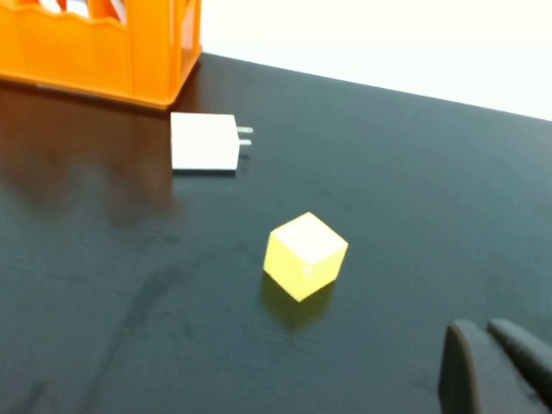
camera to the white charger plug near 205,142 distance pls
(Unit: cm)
41.0 cm
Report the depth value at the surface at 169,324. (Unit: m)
0.307 m
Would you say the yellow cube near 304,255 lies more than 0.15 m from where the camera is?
Yes
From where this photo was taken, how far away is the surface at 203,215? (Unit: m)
0.382 m
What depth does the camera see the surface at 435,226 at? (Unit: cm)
42.1 cm
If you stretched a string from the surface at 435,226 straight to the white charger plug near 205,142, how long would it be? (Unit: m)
0.195 m
